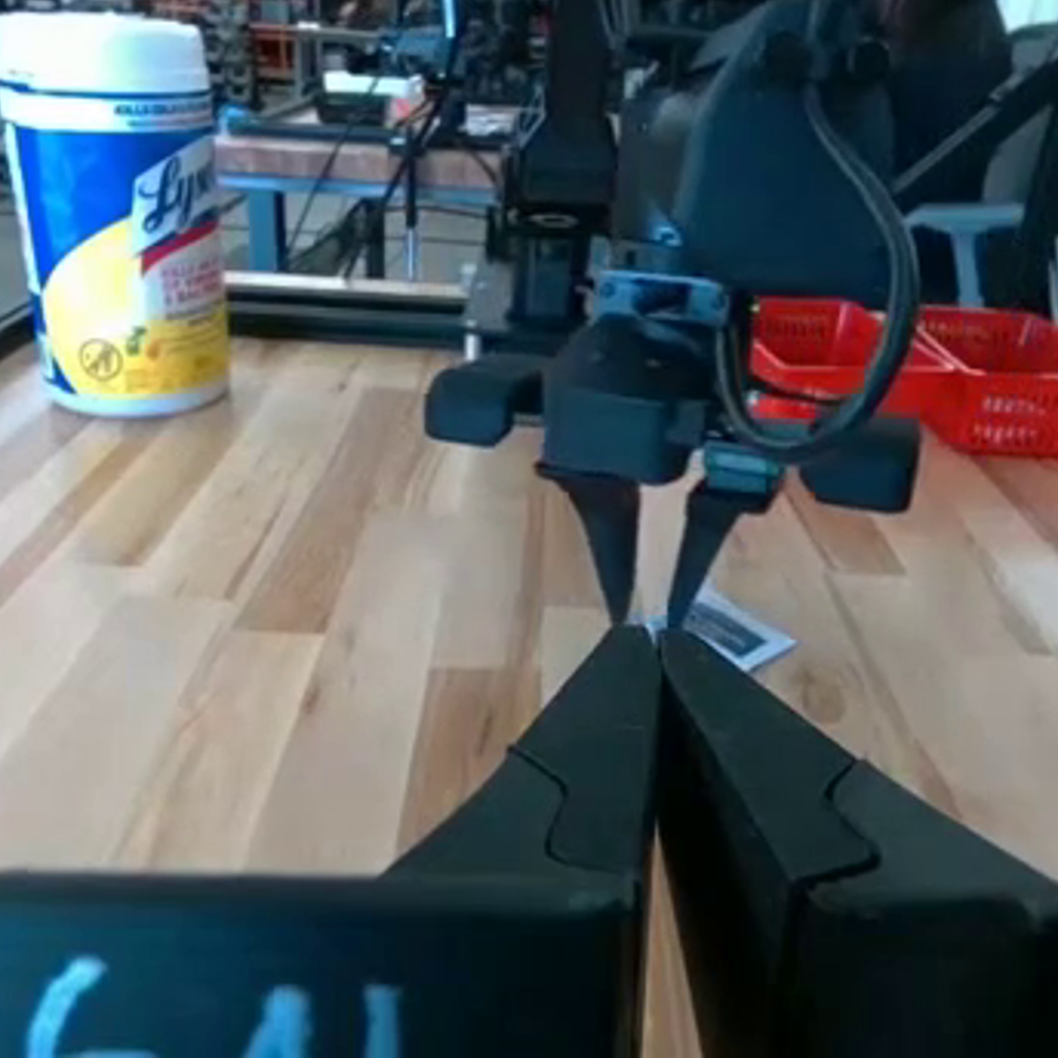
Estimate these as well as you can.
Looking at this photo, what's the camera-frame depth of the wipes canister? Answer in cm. around 50.1 centimeters
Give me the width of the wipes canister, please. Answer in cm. around 10.3 centimeters
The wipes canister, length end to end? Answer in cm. around 21.2 centimeters
